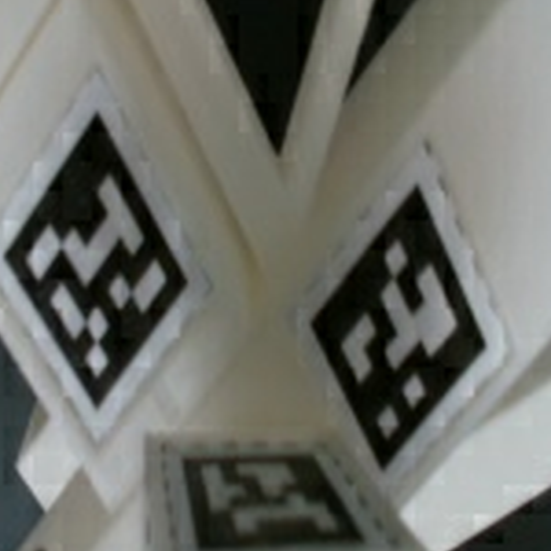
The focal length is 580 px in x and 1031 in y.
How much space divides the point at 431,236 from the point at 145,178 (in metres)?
0.043

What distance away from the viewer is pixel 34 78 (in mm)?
80

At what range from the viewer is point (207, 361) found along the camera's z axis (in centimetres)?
9.2

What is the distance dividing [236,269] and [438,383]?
0.034 metres

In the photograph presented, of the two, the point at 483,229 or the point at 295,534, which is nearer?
the point at 295,534

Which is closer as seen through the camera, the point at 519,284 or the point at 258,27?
the point at 519,284

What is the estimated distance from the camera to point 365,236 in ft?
0.292

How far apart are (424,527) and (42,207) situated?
137 mm

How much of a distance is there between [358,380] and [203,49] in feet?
0.125

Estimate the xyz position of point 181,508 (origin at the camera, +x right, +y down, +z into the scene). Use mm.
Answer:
(-11, 16, 68)

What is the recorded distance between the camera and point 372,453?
0.097m

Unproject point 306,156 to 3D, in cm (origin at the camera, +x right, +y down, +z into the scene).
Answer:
(0.5, -1.1, 9.4)

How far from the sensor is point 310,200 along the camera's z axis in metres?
0.095

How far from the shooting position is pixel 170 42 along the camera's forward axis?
3.46 inches

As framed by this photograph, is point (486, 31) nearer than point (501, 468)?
Yes

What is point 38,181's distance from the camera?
3.29 inches

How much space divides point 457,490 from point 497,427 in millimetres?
16

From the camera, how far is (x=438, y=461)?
9.8 cm

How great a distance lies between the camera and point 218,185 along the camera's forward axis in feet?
0.301

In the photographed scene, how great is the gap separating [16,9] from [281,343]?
0.047 m

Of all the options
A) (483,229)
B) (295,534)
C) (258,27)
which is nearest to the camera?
(295,534)

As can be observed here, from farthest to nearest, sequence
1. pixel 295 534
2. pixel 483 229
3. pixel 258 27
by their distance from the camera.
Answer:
pixel 258 27
pixel 483 229
pixel 295 534

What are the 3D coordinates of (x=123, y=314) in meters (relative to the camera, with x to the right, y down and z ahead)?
(-0.024, 0.003, 0.089)
